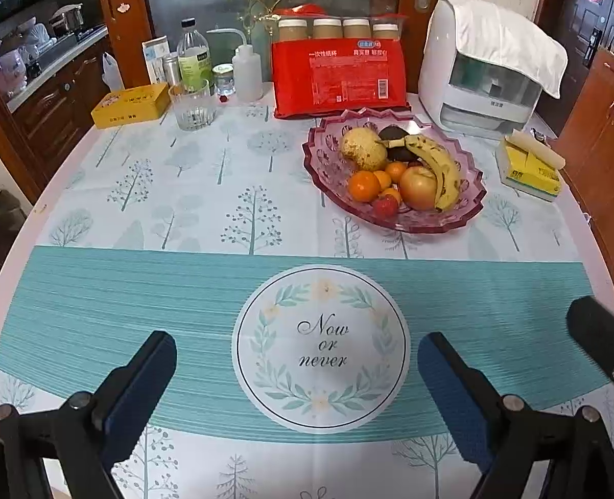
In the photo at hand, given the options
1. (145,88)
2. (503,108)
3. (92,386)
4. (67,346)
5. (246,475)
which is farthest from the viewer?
(145,88)

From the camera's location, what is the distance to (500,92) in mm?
500

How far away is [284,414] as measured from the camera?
297 mm

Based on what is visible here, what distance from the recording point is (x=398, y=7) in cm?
54.2

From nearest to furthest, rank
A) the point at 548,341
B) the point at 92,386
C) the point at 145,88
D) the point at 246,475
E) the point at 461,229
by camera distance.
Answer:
the point at 246,475 < the point at 92,386 < the point at 548,341 < the point at 461,229 < the point at 145,88

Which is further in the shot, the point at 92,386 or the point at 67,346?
the point at 67,346

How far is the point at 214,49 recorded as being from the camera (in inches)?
23.55

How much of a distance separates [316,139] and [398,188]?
145mm

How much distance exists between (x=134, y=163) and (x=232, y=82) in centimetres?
29.5

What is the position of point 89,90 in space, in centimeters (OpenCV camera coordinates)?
(-123.5, -91.4, 130.4)

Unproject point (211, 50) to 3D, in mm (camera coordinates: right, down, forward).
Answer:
(-216, -463, 599)

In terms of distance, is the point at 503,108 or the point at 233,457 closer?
the point at 233,457

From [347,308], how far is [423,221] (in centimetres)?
16.4

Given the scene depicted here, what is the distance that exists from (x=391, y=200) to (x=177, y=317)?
31.3 cm

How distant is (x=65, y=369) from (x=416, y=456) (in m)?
0.436

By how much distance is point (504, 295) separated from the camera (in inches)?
15.10

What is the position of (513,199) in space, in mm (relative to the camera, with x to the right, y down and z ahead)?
(393, -95, 497)

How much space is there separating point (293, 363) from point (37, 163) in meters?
1.432

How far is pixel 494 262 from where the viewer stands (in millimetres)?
415

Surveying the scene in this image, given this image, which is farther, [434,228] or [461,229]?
[461,229]

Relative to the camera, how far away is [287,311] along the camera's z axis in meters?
0.366

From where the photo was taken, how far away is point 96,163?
0.520 meters

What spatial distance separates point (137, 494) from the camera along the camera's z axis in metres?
0.224
